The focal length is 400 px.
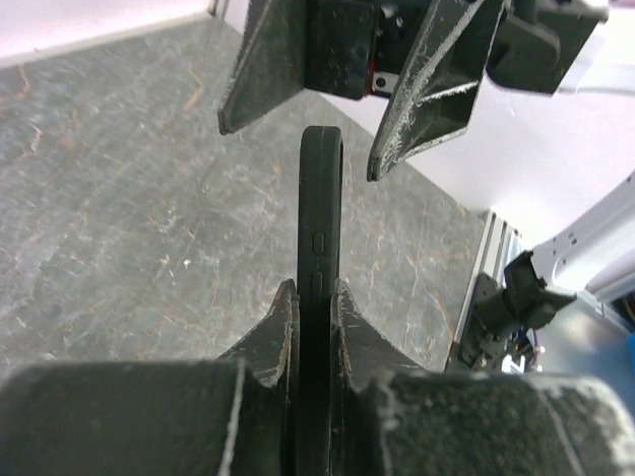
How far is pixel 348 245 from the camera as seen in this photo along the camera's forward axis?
23.65 inches

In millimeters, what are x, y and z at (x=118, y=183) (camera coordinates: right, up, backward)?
(-243, 67, -487)

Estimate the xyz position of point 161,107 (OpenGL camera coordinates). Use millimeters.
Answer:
(-234, 196, -596)

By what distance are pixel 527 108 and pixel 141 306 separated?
694 mm

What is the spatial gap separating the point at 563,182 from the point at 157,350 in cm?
75.8

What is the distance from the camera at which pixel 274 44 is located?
0.639 feet

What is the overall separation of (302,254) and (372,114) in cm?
74.9

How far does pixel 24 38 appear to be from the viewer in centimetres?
54.2

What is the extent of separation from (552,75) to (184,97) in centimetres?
53.0

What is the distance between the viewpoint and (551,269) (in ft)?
1.618

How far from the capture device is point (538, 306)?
519 mm

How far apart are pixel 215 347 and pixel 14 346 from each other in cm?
17.5

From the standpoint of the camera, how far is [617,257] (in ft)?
1.459

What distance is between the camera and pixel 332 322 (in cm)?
10.5

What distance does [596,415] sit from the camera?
0.032 meters

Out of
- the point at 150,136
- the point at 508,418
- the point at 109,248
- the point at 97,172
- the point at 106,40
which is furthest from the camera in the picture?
the point at 106,40

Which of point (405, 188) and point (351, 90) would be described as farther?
point (405, 188)

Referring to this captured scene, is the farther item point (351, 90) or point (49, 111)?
point (49, 111)

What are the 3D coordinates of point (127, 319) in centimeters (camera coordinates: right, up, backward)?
(-19.1, -8.2, -40.0)

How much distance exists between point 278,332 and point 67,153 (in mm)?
497

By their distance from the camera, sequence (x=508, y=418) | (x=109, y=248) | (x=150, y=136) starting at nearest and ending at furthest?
1. (x=508, y=418)
2. (x=109, y=248)
3. (x=150, y=136)

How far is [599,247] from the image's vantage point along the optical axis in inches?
17.40

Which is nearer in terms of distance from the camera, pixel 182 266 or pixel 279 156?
pixel 182 266
